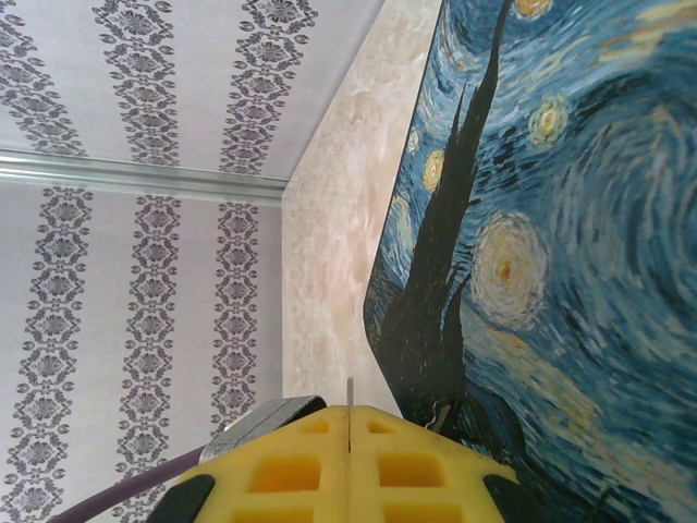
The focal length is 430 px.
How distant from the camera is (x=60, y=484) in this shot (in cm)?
60.2

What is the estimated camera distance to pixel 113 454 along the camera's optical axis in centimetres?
63.0

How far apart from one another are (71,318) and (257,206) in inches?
13.71

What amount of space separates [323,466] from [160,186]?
2.452 ft

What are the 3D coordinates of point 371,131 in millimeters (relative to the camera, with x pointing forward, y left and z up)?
(361, -20, 114)

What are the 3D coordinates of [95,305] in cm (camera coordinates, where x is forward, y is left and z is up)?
(66.5, 39.7, -6.2)

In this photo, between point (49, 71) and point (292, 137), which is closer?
point (49, 71)

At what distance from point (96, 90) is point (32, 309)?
0.346 m

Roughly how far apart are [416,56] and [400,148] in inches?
2.44

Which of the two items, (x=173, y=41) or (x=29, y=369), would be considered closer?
(x=173, y=41)

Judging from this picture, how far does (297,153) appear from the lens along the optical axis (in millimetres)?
685

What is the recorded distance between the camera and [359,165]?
387mm

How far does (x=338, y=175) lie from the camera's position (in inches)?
17.54

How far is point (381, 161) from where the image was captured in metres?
0.339

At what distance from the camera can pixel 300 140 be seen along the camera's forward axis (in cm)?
64.4

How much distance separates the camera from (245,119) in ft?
1.925

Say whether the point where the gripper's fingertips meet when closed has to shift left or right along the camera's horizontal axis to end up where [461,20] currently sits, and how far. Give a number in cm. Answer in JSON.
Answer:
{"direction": "right", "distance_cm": 2.7}

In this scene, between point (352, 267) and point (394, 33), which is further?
point (352, 267)

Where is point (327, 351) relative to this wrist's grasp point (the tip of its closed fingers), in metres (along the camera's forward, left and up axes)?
(0.365, 0.024, -0.056)

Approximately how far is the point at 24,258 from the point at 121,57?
37.5cm

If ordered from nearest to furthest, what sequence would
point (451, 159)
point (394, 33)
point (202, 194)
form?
point (451, 159) → point (394, 33) → point (202, 194)

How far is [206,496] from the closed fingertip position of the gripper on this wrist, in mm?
40

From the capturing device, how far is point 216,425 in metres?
0.686

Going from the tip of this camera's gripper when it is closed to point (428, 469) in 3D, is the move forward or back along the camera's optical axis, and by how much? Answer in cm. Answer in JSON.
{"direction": "back", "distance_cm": 2.2}

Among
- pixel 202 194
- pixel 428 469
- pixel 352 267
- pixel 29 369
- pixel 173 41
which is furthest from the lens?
pixel 202 194

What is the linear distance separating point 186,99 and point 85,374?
433 millimetres

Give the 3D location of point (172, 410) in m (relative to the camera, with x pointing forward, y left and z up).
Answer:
(0.669, 0.277, -0.226)
